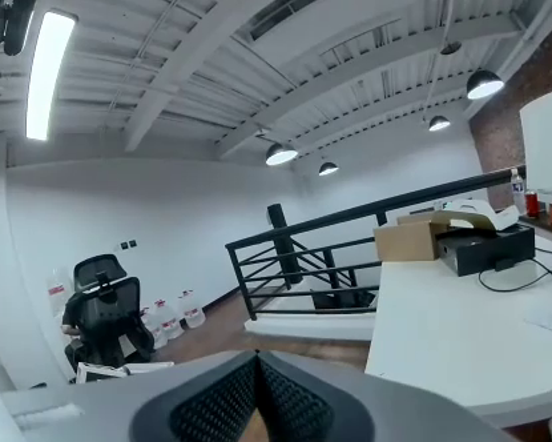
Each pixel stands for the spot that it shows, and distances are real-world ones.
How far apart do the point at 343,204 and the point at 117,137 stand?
205.99 inches

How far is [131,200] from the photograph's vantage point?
2.46 metres

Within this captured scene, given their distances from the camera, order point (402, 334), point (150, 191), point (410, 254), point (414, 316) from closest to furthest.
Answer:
point (402, 334) → point (414, 316) → point (410, 254) → point (150, 191)

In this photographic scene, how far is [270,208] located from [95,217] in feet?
7.84

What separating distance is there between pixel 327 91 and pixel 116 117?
2.95 meters

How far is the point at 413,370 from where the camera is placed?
0.720 ft

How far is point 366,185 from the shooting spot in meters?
5.23

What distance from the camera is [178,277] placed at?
109.90 inches

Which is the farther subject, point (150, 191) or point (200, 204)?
point (200, 204)

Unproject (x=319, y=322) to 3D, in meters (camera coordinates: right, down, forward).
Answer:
(0.399, 0.883, 1.612)

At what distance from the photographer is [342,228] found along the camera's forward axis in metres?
5.51

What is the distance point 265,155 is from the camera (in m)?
5.47

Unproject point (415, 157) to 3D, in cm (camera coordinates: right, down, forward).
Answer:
(352.6, -167.8, 460.4)

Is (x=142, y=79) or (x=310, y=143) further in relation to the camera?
(x=310, y=143)

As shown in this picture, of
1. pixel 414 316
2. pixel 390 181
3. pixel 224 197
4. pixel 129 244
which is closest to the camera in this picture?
pixel 414 316

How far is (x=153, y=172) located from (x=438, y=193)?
3.40m

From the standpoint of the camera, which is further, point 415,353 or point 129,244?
point 129,244

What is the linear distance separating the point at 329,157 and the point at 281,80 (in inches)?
124.35

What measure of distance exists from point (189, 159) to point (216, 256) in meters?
1.83

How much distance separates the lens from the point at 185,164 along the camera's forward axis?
10.984 feet

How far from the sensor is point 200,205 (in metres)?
3.42

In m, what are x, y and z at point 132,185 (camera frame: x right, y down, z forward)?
(-2.037, -0.564, 2.510)

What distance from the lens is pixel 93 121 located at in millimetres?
1927
